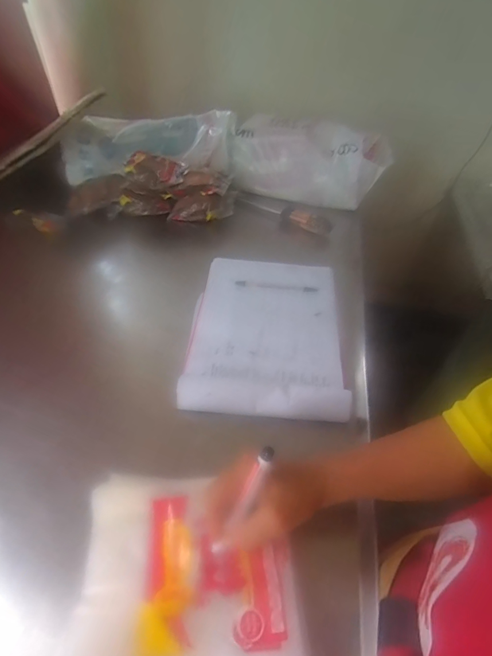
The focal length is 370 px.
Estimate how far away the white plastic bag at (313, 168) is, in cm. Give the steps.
Endpoints: (235, 134), (391, 164)
True span ≈ 36.0 cm
Span in pixels = √((391 - 235)² + (164 - 134)²) = 159 px
Depth = focal length × true span / span in pixels = 370 × 36.0 / 159 = 83.8 cm
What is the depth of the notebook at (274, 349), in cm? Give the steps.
Endpoints: (176, 392), (352, 393)
True span ≈ 26.4 cm
Span in pixels = √((352 - 176)² + (393 - 392)²) = 176 px
Depth = focal length × true span / span in pixels = 370 × 26.4 / 176 = 55.5 cm
